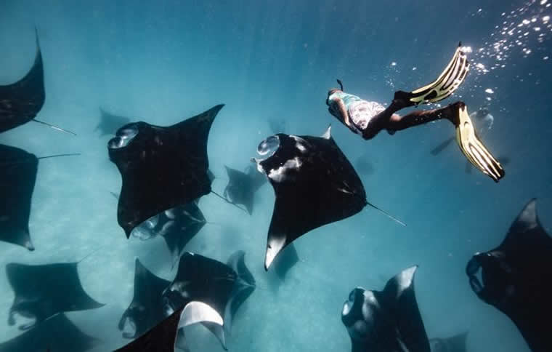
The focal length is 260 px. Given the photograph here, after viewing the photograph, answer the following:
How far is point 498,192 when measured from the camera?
2036 inches

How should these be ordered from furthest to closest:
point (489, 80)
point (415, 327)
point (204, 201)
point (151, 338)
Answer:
point (489, 80), point (204, 201), point (415, 327), point (151, 338)

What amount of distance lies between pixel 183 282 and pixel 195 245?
5917 mm

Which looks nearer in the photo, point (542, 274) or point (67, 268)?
point (542, 274)

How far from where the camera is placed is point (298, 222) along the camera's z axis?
3.37m

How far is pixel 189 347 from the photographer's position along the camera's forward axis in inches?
299

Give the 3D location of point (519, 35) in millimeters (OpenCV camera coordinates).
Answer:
(17249, -9948, 18078)

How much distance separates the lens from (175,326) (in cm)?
162

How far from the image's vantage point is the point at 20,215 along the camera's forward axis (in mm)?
5387

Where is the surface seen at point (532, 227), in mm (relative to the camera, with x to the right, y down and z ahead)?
(4983, 994, 4957)

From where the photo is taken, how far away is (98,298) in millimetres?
8414

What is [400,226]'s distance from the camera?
3019 cm

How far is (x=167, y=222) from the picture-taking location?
6.40 meters

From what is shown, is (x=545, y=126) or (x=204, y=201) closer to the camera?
(x=204, y=201)

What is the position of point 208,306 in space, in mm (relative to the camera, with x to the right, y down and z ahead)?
(-889, 1707, 3344)

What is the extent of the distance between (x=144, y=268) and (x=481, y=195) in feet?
231

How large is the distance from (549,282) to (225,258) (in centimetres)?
965

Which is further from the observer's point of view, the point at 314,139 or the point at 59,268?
the point at 59,268

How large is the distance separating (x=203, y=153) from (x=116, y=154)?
1515 millimetres

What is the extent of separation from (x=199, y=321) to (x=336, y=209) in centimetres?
239

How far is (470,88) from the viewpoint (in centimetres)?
2361

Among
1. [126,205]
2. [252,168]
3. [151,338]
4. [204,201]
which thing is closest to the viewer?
[151,338]

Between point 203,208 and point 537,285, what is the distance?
12.6 meters
